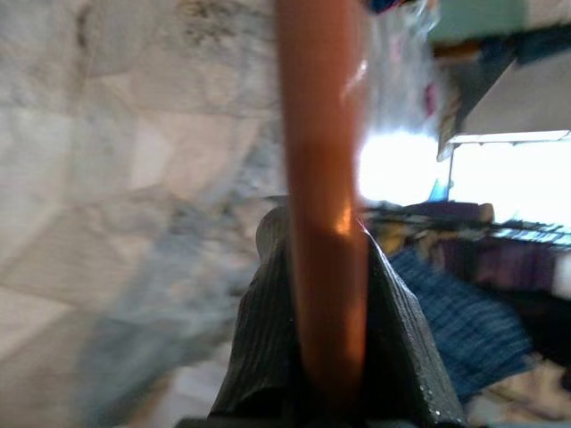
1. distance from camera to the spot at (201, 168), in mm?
Approximately 911 mm.
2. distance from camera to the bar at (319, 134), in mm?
Approximately 64 mm.
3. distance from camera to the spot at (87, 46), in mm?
Approximately 691 mm.
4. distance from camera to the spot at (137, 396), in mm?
Approximately 845 mm.
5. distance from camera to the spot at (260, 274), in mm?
Approximately 71 mm.
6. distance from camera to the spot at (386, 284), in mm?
Approximately 66 mm.
